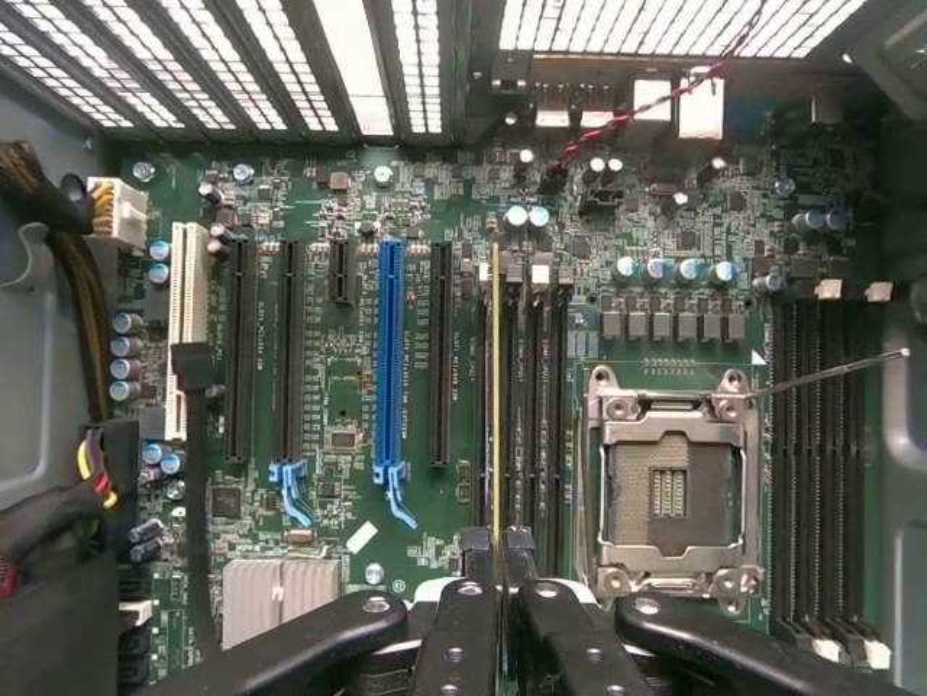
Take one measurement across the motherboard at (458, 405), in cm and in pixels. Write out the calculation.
True size ≈ 31.8 cm
Edges: (119, 411), (877, 399)
Size in the image = √((877 - 119)² + (411 - 399)²) = 758 px
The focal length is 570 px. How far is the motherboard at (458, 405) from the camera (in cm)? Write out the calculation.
Distance from the camera = focal length · true size / size in the image = 570 · 31.8 / 758 = 23.9 cm
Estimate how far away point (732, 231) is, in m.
0.240
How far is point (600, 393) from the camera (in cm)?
23.5
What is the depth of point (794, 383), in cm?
20.9
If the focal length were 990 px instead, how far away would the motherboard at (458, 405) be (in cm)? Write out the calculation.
Distance from the camera = focal length · true size / size in the image = 990 · 31.8 / 758 = 41.5 cm
